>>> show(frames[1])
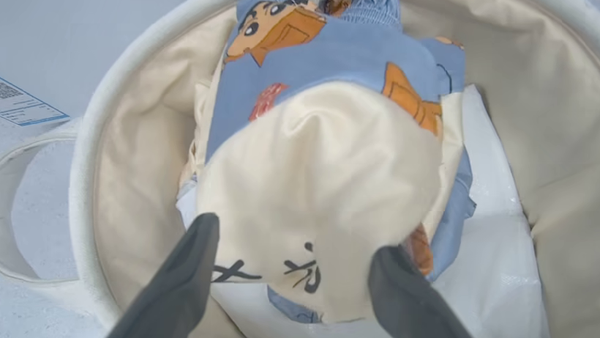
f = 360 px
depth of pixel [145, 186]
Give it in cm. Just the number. 26.3
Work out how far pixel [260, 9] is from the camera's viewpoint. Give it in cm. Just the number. 18.0
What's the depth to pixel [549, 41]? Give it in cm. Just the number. 19.0
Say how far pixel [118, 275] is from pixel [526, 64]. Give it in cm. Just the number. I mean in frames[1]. 27.6
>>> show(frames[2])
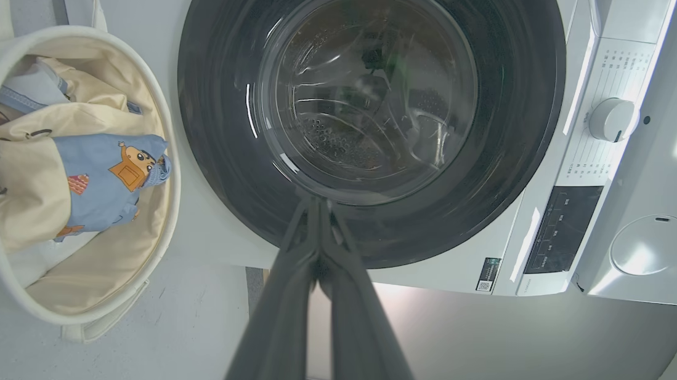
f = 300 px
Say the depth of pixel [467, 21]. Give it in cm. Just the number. 36.1
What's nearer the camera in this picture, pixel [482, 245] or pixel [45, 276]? pixel [45, 276]
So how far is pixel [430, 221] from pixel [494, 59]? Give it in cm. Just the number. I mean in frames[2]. 22.7
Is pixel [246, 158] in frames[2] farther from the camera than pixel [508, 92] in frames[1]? yes
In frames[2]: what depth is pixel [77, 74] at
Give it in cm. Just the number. 31.6
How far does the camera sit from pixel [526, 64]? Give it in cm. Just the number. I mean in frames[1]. 21.2
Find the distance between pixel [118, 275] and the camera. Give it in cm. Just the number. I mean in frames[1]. 21.8
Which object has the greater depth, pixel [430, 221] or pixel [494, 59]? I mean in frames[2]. pixel [430, 221]
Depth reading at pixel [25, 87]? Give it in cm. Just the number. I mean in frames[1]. 36.8
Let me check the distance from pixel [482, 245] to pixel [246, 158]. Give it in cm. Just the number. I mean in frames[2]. 38.0
